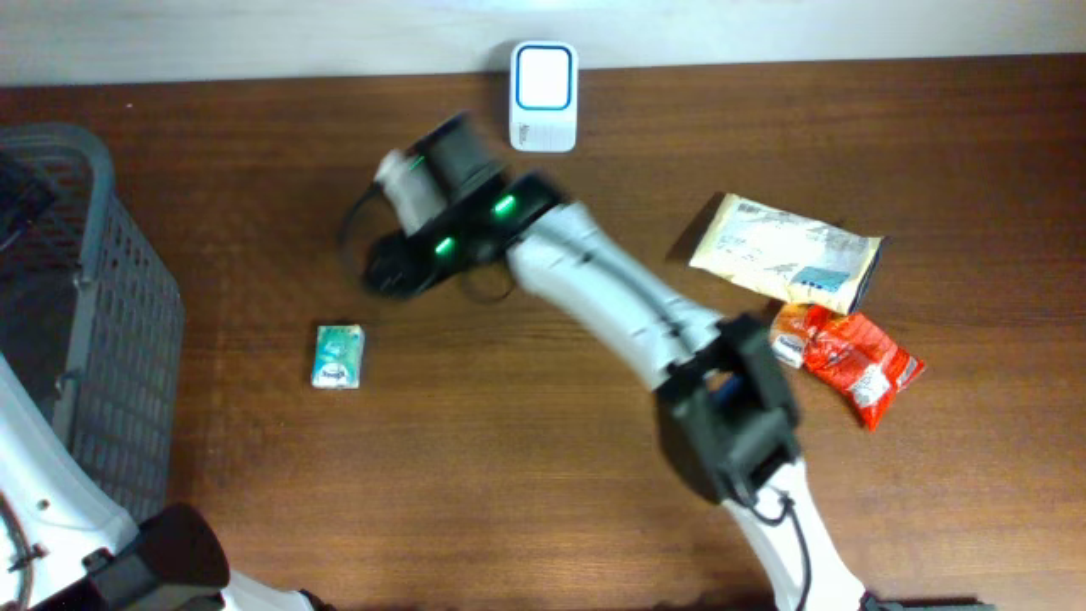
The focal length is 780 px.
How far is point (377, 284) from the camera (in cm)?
82.0
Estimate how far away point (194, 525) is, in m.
0.49
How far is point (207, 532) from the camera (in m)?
0.51
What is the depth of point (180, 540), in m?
0.45
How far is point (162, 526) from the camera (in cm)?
44.0
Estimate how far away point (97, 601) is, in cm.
44.6
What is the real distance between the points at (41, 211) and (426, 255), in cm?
32.1
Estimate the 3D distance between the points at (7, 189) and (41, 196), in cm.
2.7
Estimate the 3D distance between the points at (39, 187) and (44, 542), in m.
0.31
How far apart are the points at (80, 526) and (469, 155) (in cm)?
40.7
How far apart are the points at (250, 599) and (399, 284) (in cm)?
31.6
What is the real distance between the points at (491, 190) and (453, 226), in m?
0.07
